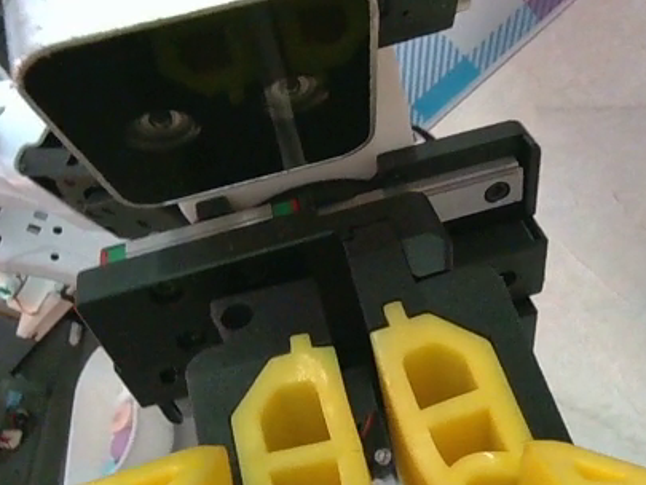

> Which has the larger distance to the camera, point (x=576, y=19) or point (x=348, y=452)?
It would be point (x=576, y=19).
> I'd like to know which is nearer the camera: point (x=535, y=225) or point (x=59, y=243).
Point (x=535, y=225).
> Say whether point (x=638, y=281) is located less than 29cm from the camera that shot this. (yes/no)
no
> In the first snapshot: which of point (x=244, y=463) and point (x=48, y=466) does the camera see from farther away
Point (x=48, y=466) is further.
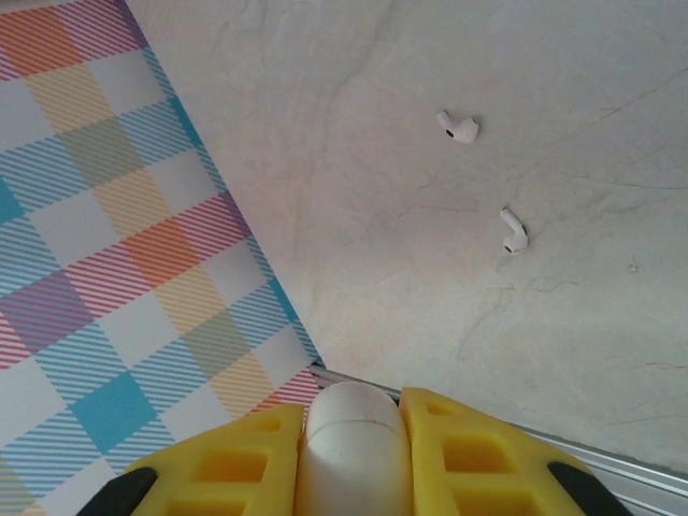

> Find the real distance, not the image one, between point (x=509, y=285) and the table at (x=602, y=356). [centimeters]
The distance is about 7.8cm.
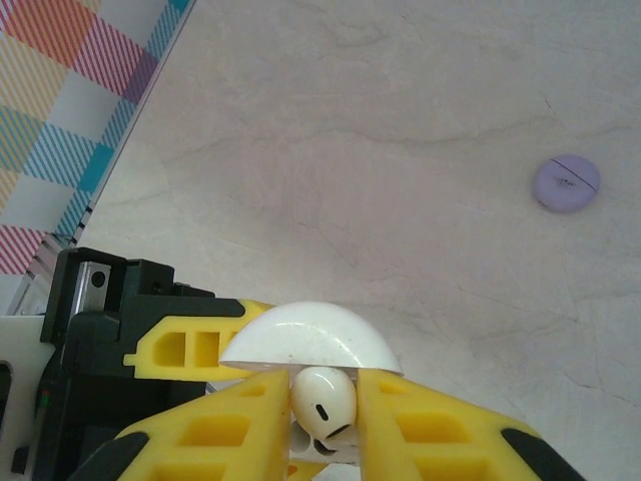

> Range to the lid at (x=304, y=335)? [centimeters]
Its depth is about 9.4cm.
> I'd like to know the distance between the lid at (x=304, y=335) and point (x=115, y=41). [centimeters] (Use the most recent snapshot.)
roughly 68.4cm
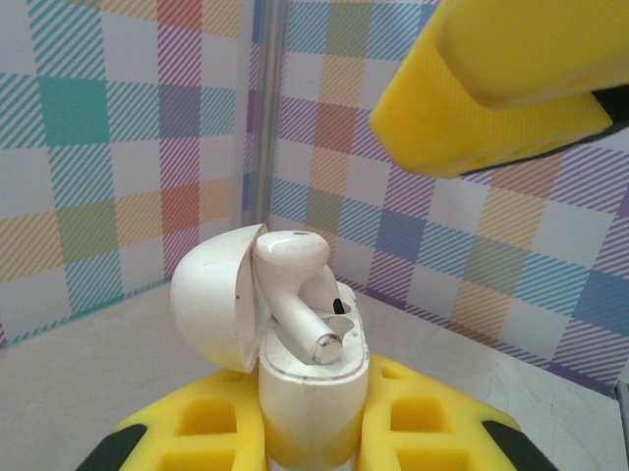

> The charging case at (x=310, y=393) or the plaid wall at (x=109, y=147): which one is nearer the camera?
The charging case is closest.
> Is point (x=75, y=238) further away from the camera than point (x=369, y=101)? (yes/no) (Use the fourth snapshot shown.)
no
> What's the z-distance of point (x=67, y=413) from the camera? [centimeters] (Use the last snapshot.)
About 42.6cm from the camera.
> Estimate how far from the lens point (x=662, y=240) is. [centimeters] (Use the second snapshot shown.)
That's 22.6cm.
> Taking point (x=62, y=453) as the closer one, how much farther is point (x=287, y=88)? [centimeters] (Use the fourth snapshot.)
It's 42.3cm deeper.
